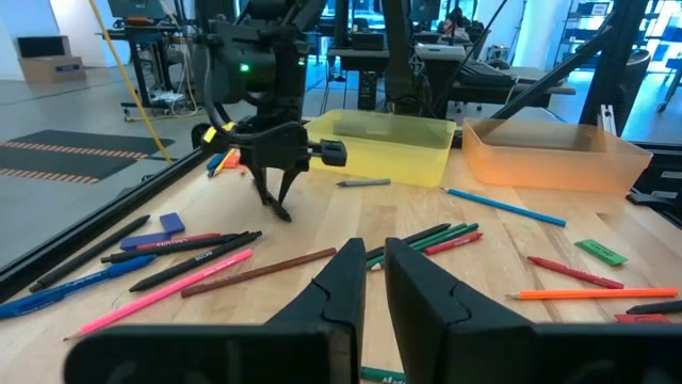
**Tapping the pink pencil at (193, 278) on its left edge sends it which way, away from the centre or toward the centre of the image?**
Toward the centre

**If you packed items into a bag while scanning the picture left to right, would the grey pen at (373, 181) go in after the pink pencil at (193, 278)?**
Yes

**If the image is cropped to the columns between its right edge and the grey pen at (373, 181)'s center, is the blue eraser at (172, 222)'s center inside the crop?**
No

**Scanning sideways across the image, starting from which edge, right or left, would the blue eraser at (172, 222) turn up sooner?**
Left

